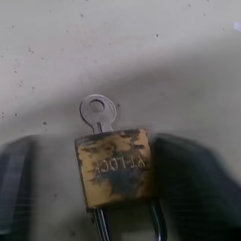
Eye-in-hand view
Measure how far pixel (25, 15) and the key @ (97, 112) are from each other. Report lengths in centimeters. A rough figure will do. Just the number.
5
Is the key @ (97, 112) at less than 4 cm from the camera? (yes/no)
no
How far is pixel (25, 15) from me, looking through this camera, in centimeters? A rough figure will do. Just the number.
12
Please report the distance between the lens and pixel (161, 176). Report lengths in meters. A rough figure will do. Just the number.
0.10
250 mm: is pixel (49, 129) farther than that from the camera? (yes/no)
no
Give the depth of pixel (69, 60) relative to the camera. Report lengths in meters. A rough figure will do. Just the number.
0.12
